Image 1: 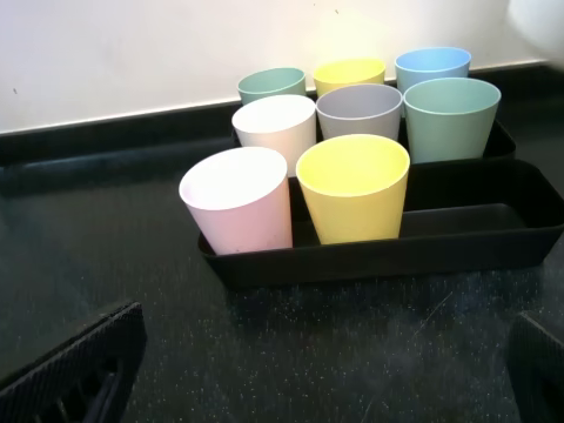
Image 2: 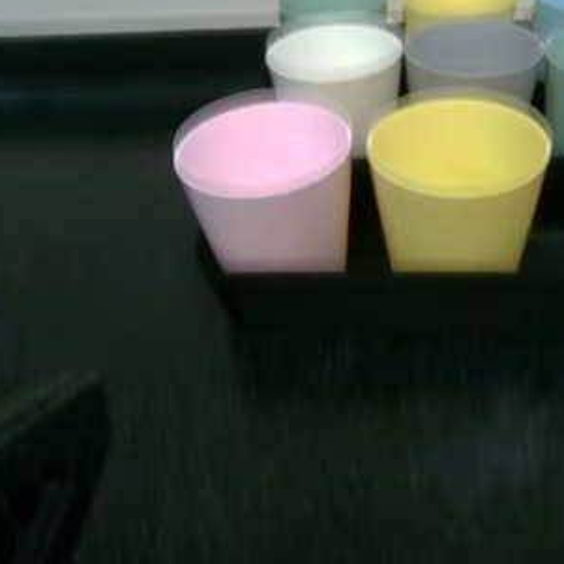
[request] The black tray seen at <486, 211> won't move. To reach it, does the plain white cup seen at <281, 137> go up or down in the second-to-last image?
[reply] Down.
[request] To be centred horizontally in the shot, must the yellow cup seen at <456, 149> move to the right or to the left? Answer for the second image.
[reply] Left.
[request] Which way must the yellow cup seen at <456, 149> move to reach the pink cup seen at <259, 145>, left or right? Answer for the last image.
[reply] Left.
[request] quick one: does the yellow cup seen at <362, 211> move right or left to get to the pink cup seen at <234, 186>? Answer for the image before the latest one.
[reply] Left.
